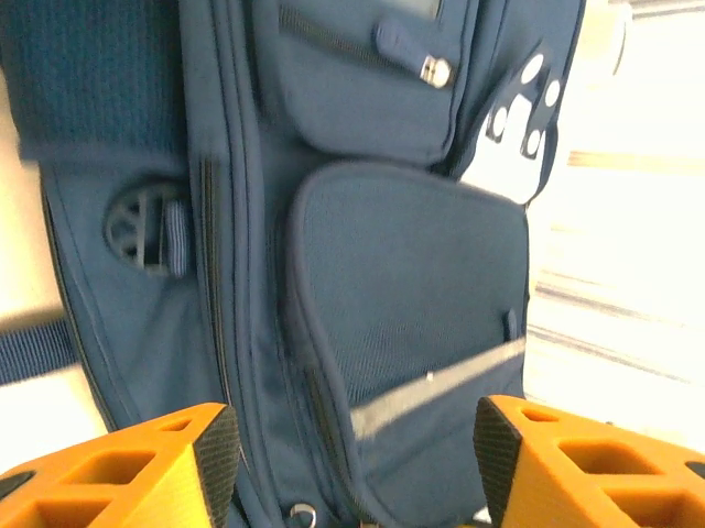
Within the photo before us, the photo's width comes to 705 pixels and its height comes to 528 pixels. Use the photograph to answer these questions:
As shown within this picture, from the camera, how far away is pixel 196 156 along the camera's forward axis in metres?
0.136

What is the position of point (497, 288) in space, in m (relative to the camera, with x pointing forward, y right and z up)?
(0.279, 0.096, -0.016)

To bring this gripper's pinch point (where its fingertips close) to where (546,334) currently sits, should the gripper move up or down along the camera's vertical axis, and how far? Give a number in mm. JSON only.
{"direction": "down", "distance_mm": 83}

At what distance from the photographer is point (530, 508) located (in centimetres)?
6.7

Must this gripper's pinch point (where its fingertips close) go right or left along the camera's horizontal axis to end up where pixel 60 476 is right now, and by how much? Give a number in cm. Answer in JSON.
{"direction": "left", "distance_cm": 4.5}

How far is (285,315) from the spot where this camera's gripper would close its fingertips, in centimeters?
8.2

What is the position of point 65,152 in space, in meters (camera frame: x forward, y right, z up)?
(0.118, -0.078, 0.031)

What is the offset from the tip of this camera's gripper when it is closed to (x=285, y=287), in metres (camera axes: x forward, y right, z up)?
(0.074, -0.026, 0.025)

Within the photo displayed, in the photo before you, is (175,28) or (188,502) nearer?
(188,502)

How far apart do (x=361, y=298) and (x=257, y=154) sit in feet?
0.261

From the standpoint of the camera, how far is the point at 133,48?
4.65 inches

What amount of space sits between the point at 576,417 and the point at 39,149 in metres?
0.144

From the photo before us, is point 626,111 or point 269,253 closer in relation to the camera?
point 269,253

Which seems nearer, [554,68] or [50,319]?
[50,319]

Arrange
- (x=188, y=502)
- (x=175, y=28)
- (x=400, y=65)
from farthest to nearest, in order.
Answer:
(x=400, y=65) > (x=175, y=28) > (x=188, y=502)

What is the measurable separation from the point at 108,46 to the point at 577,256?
71.3 cm

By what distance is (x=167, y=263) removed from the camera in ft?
0.477

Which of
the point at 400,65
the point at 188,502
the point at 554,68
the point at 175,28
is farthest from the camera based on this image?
the point at 554,68

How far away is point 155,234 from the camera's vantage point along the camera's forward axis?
0.468 ft

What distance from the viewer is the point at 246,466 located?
0.170 meters

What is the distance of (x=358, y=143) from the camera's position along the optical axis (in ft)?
0.589

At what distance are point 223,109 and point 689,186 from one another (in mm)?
696

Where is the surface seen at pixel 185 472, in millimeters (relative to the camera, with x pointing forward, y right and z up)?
(68, -26, -33)

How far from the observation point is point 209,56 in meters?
0.129

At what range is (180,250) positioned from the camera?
0.144 metres

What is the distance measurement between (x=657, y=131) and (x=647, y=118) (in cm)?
2.5
